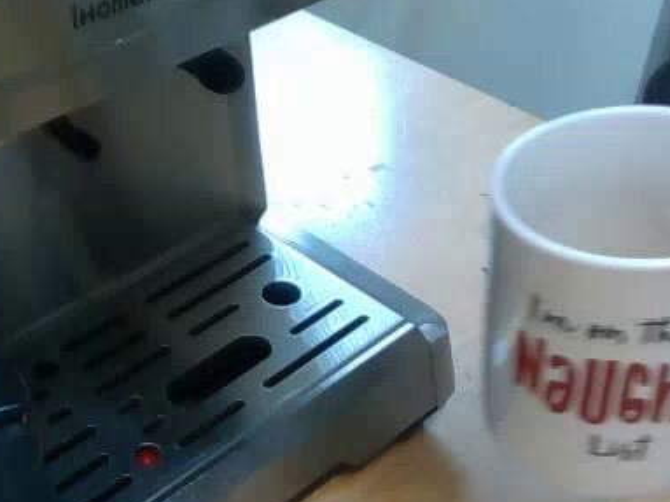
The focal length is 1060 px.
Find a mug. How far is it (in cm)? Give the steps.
Pixel: (637, 214)
Edge pixels: (625, 494), (643, 107)
Apparent size = sqrt((643 - 625)^2 + (494 - 107)^2) = 387 px
True size ≈ 13.3 cm
Distance = focal length * true size / apparent size = 1060 * 13.3 / 387 = 36.4 cm
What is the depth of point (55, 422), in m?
0.435
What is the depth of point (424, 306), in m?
0.496
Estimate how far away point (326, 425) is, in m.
0.445
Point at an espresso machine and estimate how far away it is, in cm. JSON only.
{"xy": [119, 415], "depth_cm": 43.7}
